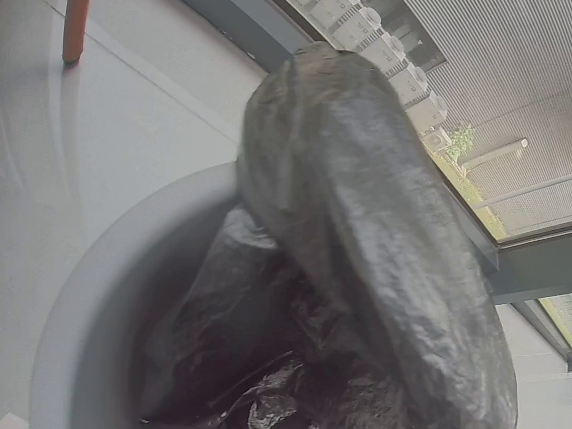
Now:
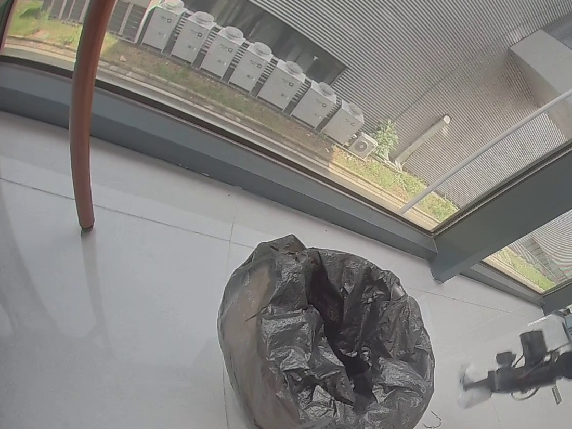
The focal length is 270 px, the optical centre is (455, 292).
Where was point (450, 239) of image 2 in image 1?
[512, 259]
